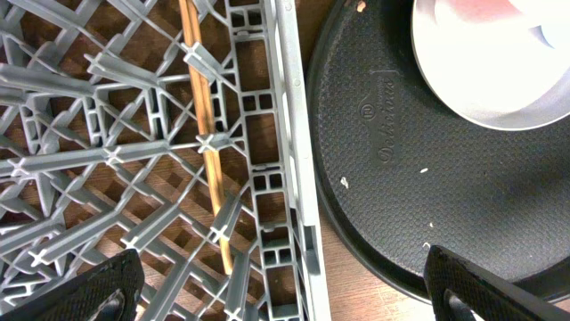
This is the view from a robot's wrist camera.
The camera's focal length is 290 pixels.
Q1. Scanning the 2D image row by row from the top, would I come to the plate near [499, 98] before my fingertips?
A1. Yes.

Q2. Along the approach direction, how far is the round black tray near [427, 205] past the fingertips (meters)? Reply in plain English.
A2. In the gripper's forward direction, the gap from the tips to the round black tray near [427, 205] measures 0.157 m.

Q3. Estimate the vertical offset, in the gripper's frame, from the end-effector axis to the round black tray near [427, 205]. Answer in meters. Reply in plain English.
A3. In gripper coordinates, the vertical correction needed to align with the round black tray near [427, 205] is 0.086 m down.

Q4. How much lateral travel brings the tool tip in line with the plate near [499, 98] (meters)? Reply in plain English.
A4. For the fingers to line up with the plate near [499, 98], the hand should shift 0.197 m right.

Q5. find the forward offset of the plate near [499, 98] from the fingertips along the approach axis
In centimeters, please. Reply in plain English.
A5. Along the tool axis, the plate near [499, 98] sits beyond the tool tip by 19.2 cm.

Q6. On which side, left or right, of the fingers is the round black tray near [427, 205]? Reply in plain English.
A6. To grasp the round black tray near [427, 205], the jaws have to slide right.

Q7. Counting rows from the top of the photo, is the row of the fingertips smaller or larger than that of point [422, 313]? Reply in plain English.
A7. The row number is smaller for the fingertips.

